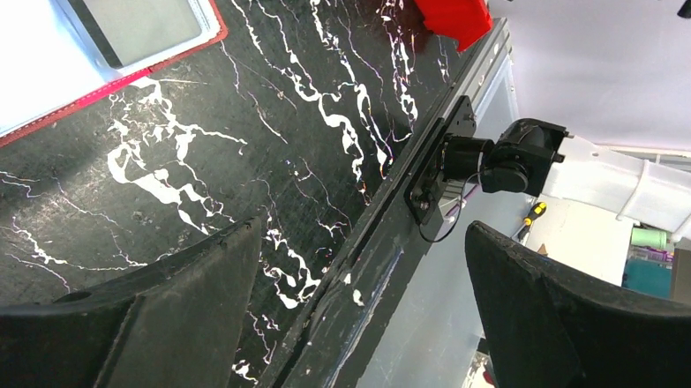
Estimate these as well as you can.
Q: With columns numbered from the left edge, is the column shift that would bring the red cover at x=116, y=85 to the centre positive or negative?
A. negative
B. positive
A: B. positive
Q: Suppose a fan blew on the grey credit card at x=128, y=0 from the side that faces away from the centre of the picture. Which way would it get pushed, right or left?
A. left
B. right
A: B. right
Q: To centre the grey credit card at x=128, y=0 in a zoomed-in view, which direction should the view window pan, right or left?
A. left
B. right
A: A. left
